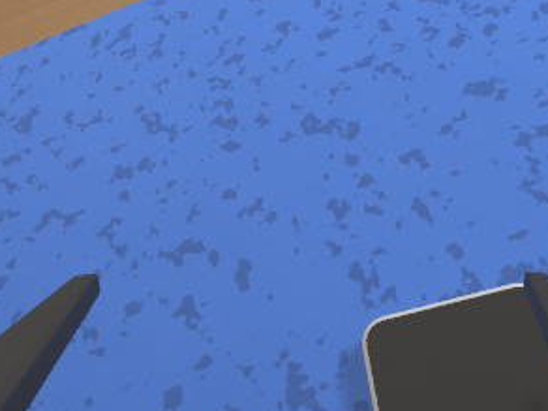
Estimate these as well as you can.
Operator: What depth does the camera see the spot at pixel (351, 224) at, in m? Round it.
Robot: 0.27
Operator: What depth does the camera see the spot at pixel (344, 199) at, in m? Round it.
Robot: 0.28
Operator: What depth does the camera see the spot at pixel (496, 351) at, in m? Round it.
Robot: 0.22
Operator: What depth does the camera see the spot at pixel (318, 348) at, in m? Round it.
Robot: 0.26
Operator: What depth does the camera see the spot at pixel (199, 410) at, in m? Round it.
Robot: 0.26
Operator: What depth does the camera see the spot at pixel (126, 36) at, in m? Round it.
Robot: 0.37
